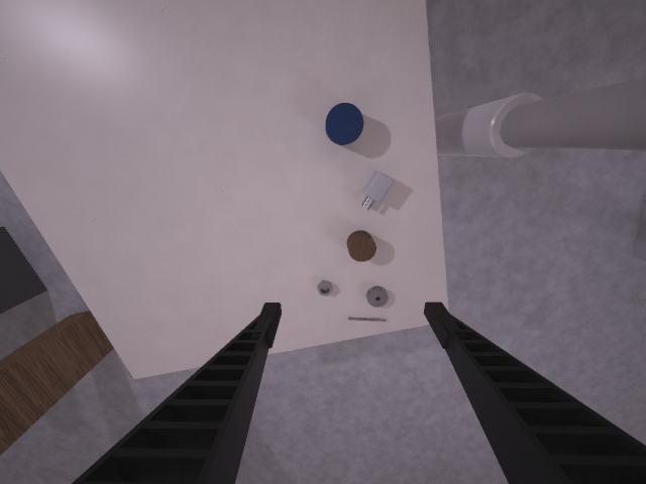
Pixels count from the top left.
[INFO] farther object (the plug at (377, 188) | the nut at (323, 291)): The nut
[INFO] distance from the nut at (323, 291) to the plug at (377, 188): 22.1 cm
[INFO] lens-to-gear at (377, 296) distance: 48.7 cm
